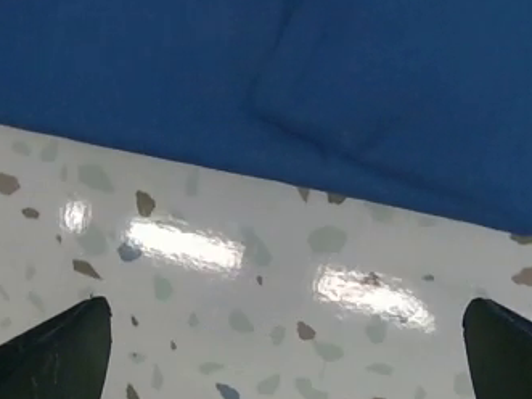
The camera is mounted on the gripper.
Q1. What's the range from the camera to the folded cloth at pixel x=409, y=20?
A1. About 26.3 cm

Q2. From the wrist camera, does the folded cloth at pixel x=409, y=20 show up left or right of the gripper?
A2. Right

